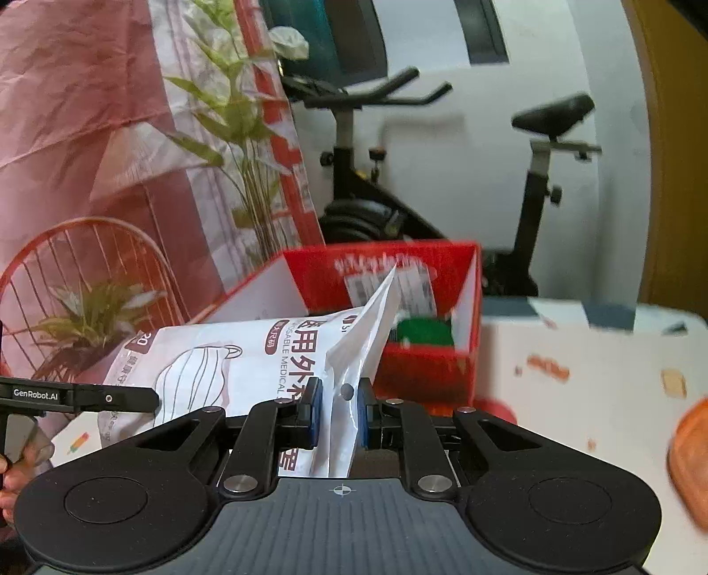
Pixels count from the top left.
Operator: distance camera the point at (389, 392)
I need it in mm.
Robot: 268mm
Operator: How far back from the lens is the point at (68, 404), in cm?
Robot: 15.4cm
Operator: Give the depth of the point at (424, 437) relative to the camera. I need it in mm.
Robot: 78mm
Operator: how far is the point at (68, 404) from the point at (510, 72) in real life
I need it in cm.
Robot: 125.4cm
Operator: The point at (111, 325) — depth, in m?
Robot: 0.495m
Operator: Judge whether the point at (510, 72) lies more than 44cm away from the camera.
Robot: Yep
